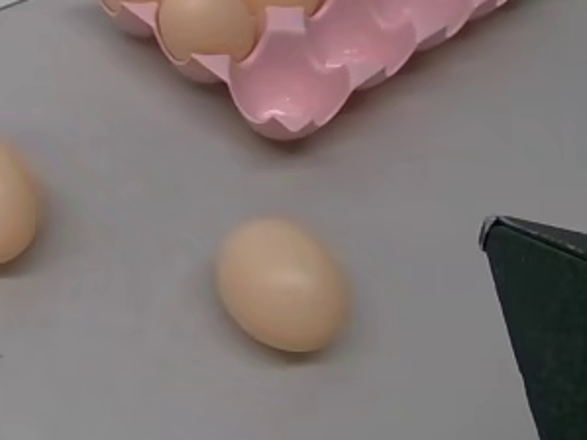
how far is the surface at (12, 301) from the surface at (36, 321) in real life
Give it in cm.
1.1 centimetres
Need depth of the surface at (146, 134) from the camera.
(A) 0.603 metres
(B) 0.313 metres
B
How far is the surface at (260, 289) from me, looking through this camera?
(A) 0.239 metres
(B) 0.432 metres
A
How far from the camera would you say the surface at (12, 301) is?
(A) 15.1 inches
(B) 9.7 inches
B
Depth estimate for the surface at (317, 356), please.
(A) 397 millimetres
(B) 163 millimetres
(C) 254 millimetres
C
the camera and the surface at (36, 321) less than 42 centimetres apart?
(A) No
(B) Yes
B
